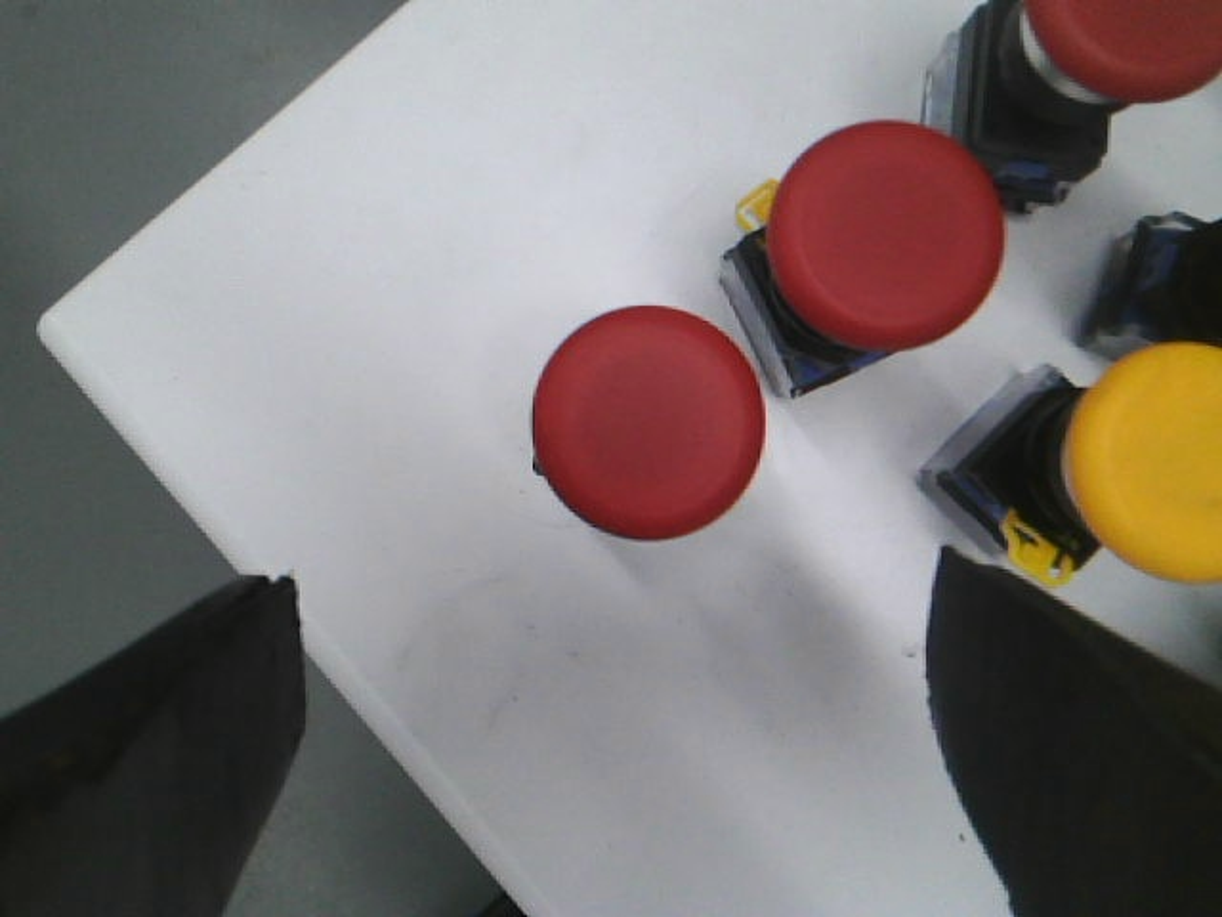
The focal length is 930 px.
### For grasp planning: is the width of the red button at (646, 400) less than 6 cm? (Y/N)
Y

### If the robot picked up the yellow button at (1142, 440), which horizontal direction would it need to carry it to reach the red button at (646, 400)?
left

